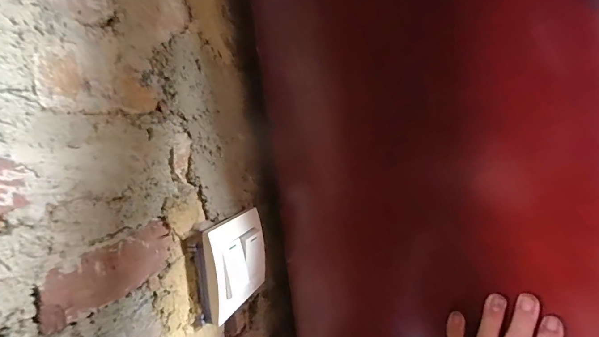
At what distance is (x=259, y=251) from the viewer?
1.094ft

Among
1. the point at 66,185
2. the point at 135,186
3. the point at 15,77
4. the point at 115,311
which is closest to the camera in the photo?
the point at 15,77

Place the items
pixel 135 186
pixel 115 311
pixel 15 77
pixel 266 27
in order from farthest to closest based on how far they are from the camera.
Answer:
1. pixel 266 27
2. pixel 135 186
3. pixel 115 311
4. pixel 15 77

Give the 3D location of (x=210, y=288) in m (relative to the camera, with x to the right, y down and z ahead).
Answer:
(-0.077, 0.103, 0.277)

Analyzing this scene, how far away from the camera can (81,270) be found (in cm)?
19.9

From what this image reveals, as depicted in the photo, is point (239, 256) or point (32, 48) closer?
point (32, 48)

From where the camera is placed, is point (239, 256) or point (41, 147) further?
point (239, 256)

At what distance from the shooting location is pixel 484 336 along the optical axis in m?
0.307

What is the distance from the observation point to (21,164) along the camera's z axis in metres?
0.175

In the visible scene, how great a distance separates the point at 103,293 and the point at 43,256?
4.7 cm

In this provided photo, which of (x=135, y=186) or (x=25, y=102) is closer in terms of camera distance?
(x=25, y=102)

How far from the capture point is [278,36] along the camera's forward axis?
686 millimetres

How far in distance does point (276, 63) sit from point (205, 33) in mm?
375

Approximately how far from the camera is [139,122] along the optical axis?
9.87 inches

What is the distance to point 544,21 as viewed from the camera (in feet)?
1.216

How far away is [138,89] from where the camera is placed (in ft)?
0.828

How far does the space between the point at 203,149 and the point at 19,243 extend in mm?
161

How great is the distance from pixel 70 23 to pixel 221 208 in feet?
0.614

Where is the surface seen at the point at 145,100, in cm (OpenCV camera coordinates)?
(-12.5, -5.5, 25.9)

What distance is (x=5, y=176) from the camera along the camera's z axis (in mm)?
167

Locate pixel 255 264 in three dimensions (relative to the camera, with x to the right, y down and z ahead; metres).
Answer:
(-0.045, 0.097, 0.327)

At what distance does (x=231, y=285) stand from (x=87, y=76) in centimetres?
20.1

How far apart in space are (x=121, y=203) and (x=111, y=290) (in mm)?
58
